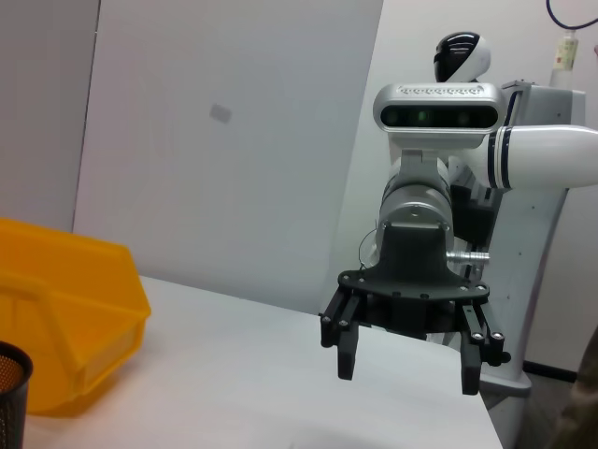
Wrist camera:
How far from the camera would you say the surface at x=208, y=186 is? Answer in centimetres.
about 86.6 centimetres
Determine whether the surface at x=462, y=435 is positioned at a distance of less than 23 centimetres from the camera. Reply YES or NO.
NO
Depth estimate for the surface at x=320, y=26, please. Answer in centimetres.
about 81.5 centimetres
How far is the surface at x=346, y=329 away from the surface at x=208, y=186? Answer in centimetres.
about 51.8 centimetres
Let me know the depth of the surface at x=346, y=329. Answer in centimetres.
about 39.4 centimetres
